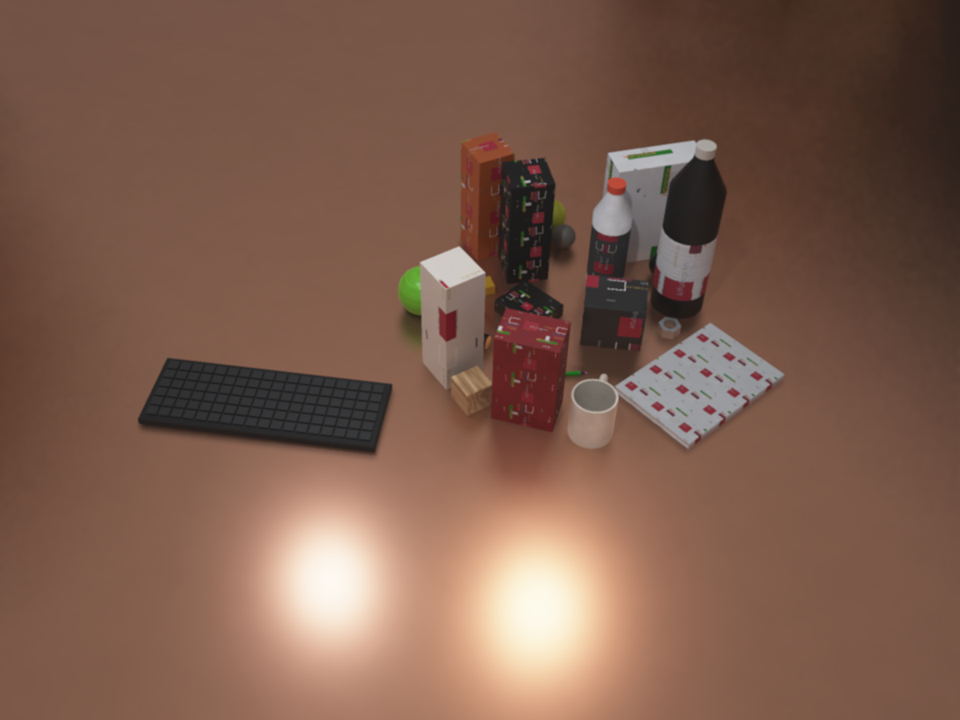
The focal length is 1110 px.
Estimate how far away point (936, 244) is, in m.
1.980
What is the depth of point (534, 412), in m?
1.631
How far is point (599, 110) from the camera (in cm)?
226.8
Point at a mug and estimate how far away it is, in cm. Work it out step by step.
Location: (591, 422)
Endpoints: (589, 448), (596, 379)
Apparent size = sqrt((596 - 589)^2 + (448 - 379)^2) = 69 px
True size ≈ 10.2 cm
Distance from the camera = focal length * true size / apparent size = 1110 * 10.2 / 69 = 164.1 cm
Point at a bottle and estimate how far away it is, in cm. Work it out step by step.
Location: (689, 235)
Endpoints: (662, 223), (717, 234)
Apparent size = sqrt((717 - 662)^2 + (234 - 223)^2) = 56 px
True size ≈ 8.6 cm
Distance from the camera = focal length * true size / apparent size = 1110 * 8.6 / 56 = 170.5 cm
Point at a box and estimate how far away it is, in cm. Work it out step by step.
Location: (529, 301)
Endpoints: (498, 297), (556, 300)
Apparent size = sqrt((556 - 498)^2 + (300 - 297)^2) = 58 px
True size ≈ 9.6 cm
Distance from the camera = focal length * true size / apparent size = 1110 * 9.6 / 58 = 183.7 cm
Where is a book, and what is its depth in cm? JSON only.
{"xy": [698, 385], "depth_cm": 171.0}
